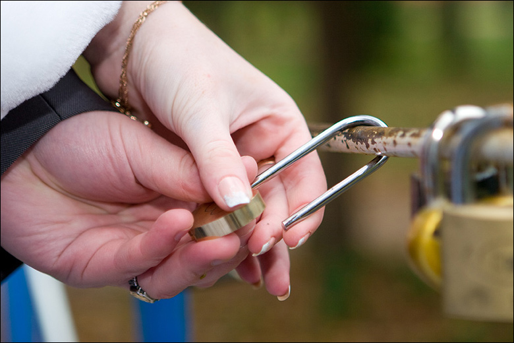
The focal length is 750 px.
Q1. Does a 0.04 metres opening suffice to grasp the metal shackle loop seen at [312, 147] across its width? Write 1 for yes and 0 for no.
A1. 1

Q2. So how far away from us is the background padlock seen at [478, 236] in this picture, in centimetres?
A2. About 24 centimetres.

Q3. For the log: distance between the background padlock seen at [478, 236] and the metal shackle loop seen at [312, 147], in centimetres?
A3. That's roughly 7 centimetres.

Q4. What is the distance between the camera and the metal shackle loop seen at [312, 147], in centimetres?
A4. The camera is 28 centimetres from the metal shackle loop seen at [312, 147].

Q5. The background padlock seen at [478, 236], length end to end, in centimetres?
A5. I'd put the background padlock seen at [478, 236] at 6 centimetres.

